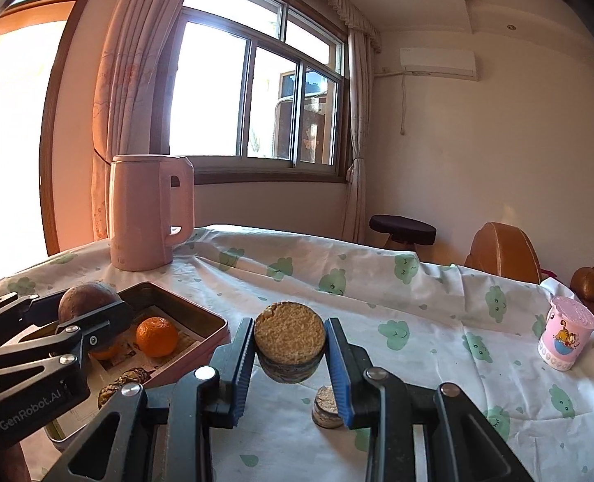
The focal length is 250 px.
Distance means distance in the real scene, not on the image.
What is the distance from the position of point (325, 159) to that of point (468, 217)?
1.443 m

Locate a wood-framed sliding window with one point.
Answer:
(260, 100)

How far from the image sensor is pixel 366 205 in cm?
256.2

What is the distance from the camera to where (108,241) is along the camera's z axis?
0.469 meters

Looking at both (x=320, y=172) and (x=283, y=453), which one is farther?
(x=320, y=172)

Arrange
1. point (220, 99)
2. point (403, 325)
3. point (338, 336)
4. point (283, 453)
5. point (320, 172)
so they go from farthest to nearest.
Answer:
1. point (320, 172)
2. point (220, 99)
3. point (403, 325)
4. point (283, 453)
5. point (338, 336)

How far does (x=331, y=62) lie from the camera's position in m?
2.082

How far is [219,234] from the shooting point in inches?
19.14

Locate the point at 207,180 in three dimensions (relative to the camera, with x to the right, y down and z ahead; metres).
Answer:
(-0.481, -0.336, 1.289)

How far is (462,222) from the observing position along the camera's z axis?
1.999 meters

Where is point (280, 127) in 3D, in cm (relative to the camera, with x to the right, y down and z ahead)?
(-11.6, -85.2, 175.0)

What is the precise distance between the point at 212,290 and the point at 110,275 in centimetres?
20.9

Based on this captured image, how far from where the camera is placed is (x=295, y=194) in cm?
187.2

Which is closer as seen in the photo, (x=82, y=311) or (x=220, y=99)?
(x=82, y=311)

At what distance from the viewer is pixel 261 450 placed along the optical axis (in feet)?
0.447

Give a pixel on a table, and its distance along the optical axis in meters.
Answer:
[367,289], 0.376 meters

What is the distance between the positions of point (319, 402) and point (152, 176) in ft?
1.391

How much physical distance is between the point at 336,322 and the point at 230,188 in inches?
55.77

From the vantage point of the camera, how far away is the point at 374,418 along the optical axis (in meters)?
0.060
